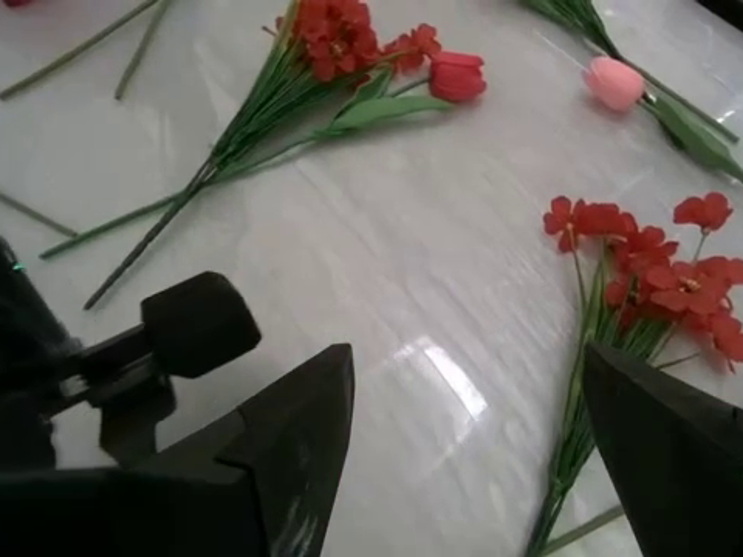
- Rotate the picture 90 degrees clockwise: which edge, bottom or top, is the red clustered-blossom spray located at (661,271) now closer to?
- bottom
- Nudging the pink tulip located at (613,82) so it sits further from the image's vertical centre line means moving it which way, left or right?
- right
- To get the pink tulip located at (613,82) out of the picture by the longest sideways route, do I slide it left or right?
- left
- Would pushing the red clustered-blossom spray located at (661,271) toward the gripper mean moving it leftward in the camera's view?
- yes
- Trimming the image upward from its lower edge, which of the red clustered-blossom spray located at (661,271) or the pink tulip located at (613,82) is the first to be trimmed off?
- the red clustered-blossom spray
- Viewing this photo on a small screen that starts at the top and scrolls down, which of the pink tulip located at (613,82) or the red clustered-blossom spray located at (661,271) comes into view first?
- the pink tulip
